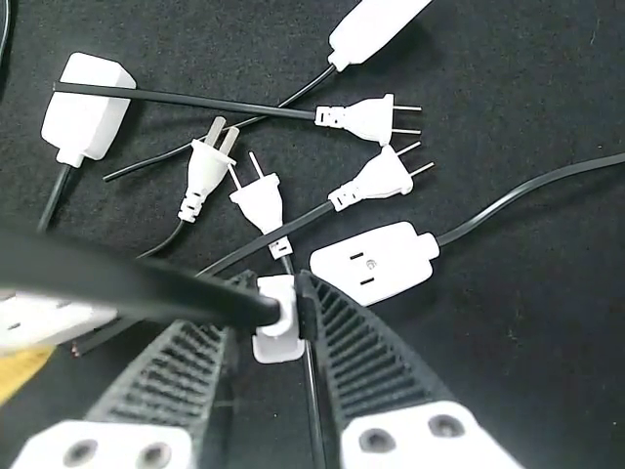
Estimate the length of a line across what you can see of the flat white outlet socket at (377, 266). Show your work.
True size: about 3.0 cm
Edges: (365, 233), (388, 297)
Size in pixels = sqrt((388 - 365)^2 + (297 - 233)^2) = 68 px
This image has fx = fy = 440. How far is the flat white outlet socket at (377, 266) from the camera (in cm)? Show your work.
Distance = focal length * true size / size in pixels = 440 * 3.0 / 68 = 19.4 cm
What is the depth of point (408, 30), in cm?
24.1
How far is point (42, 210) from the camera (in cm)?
23.3
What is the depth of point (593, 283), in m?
0.205
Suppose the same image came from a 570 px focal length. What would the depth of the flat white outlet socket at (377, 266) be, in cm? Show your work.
Distance = focal length * true size / size in pixels = 570 * 3.0 / 68 = 25.1 cm
